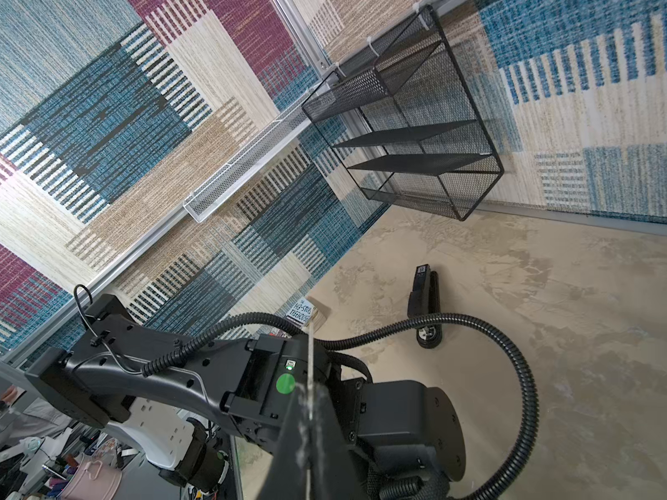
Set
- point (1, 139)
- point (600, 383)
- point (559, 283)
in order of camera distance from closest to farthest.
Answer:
1. point (600, 383)
2. point (559, 283)
3. point (1, 139)

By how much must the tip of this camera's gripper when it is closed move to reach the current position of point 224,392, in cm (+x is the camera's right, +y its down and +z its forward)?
(-7.6, 5.4, 11.8)

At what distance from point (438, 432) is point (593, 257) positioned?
406 millimetres

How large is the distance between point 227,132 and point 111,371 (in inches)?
23.93

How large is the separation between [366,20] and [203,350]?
62.6 centimetres

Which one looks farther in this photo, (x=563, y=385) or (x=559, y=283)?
(x=559, y=283)

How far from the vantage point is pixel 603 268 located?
425 millimetres

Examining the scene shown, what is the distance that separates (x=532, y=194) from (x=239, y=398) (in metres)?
0.611

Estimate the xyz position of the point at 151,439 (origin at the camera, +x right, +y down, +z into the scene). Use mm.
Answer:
(-279, 270, 409)

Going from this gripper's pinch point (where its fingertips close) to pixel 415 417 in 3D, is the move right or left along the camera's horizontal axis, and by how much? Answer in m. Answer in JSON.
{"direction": "right", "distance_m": 0.061}

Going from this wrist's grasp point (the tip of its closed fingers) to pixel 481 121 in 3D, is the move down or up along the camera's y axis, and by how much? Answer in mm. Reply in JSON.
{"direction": "up", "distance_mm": 252}

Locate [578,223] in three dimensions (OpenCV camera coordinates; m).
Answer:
(0.404, -0.043, 0.506)

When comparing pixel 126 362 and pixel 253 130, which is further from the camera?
pixel 253 130

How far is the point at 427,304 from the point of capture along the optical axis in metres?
0.505

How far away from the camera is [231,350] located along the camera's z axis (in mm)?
237

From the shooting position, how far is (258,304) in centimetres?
84.7

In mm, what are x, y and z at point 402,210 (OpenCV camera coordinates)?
(195, -108, 829)

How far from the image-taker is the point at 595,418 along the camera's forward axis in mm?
326

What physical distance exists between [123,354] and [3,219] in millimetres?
614

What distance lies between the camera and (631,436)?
1.001 ft

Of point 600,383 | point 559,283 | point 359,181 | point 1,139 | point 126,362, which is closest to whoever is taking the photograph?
point 126,362

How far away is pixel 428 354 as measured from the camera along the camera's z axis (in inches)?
18.97

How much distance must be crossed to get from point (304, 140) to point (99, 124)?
1.604 feet

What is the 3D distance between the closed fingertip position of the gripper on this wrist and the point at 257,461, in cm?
55.8

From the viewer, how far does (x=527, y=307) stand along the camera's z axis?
1.458ft

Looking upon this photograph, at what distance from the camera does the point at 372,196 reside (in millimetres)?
800
